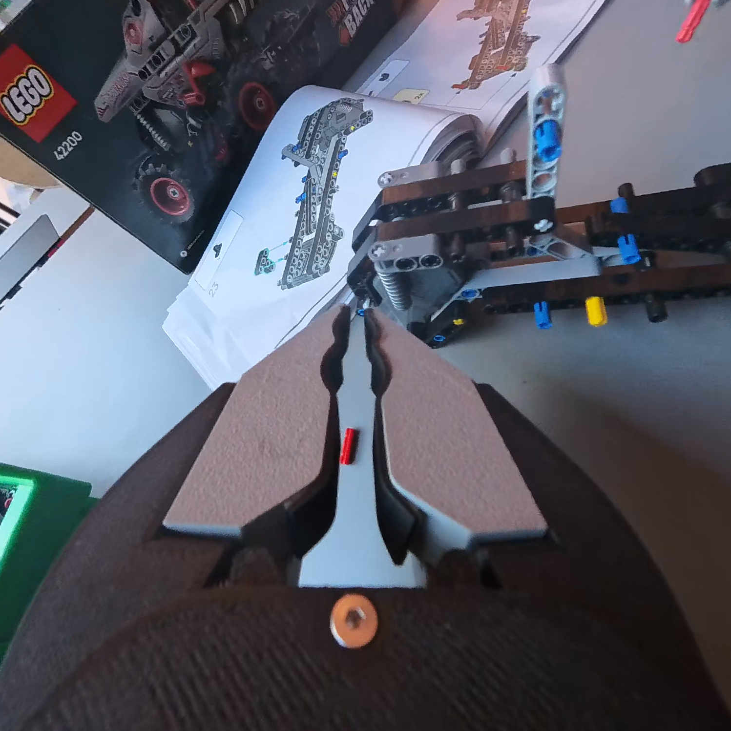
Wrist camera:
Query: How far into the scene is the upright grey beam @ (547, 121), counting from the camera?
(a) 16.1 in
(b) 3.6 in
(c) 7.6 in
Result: b
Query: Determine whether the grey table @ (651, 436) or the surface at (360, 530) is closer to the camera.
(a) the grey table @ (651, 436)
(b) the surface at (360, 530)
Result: a
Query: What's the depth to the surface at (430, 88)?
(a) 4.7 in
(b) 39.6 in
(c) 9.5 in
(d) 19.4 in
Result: c
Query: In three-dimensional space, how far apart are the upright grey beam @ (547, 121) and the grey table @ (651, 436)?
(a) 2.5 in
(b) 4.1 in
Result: b
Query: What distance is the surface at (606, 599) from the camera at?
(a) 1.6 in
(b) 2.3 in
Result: b
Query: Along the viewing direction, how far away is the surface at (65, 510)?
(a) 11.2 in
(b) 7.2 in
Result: b
